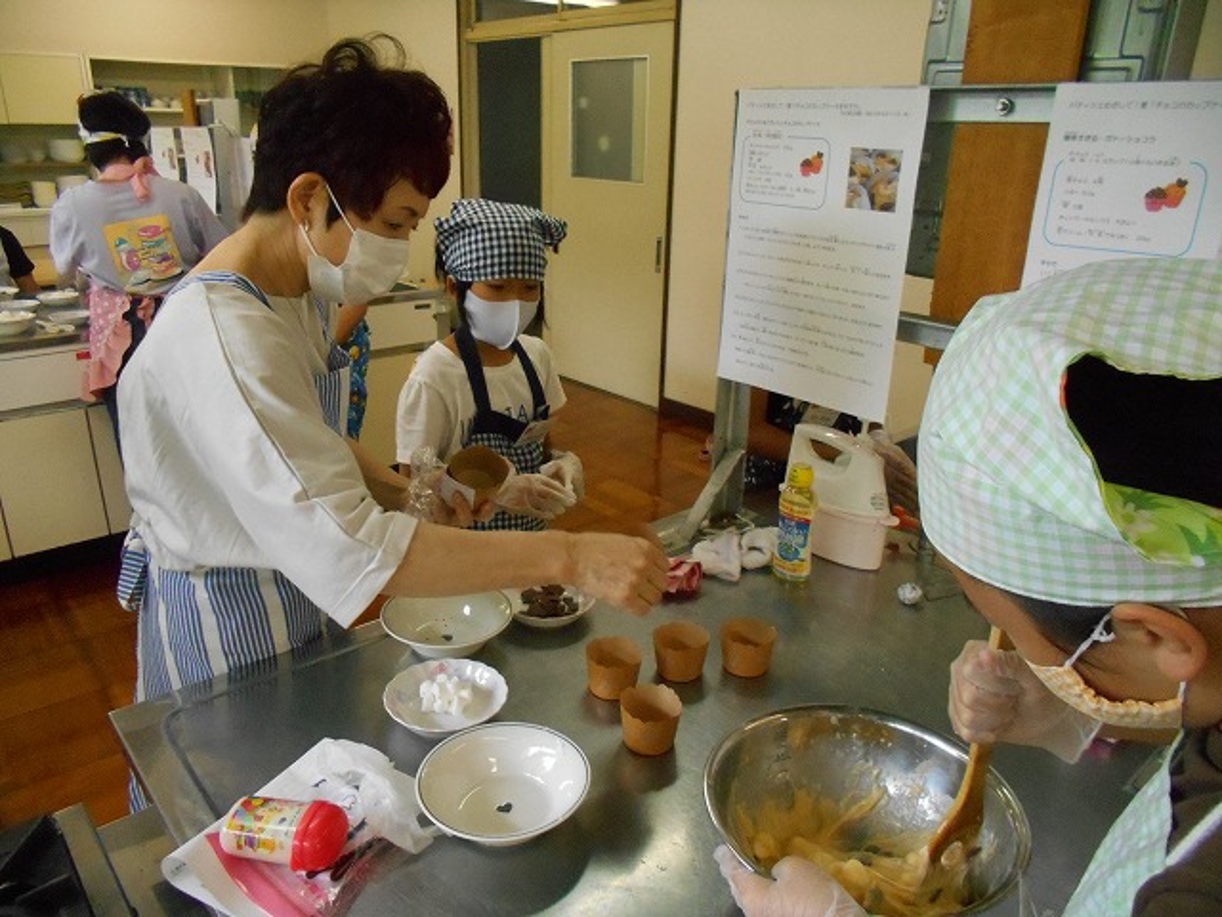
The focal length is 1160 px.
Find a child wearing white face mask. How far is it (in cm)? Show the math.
Position in the image: (495, 363)
Edge pixels: (484, 203), (506, 528)
Size in pixels = √((506 - 484)² + (528 - 203)²) = 326 px
Real size ≈ 49.6 cm
Depth = focal length · real size / size in pixels = 1160 · 49.6 / 326 = 176.5 cm
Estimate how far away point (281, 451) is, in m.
1.02
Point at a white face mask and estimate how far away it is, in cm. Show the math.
Position in the image: (1102, 705)
Edge pixels: (1028, 663), (1179, 726)
Size in pixels = √((1179 - 1028)² + (726 - 663)²) = 164 px
Real size ≈ 11.6 cm
Depth = focal length · real size / size in pixels = 1160 · 11.6 / 164 = 82.0 cm
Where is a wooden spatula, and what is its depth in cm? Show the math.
Position in the image: (969, 788)
Edge pixels: (934, 868), (1005, 633)
Size in pixels = √((1005 - 934)² + (868 - 633)²) = 245 px
Real size ≈ 22.6 cm
Depth = focal length · real size / size in pixels = 1160 · 22.6 / 245 = 107.0 cm
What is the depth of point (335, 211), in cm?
119.7
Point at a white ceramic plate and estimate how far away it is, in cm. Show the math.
Position in the image: (503, 782)
Edge pixels: (417, 793), (589, 772)
Size in pixels = √((589 - 417)² + (793 - 772)²) = 173 px
Real size ≈ 16.2 cm
Depth = focal length · real size / size in pixels = 1160 · 16.2 / 173 = 108.6 cm
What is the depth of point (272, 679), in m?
1.23
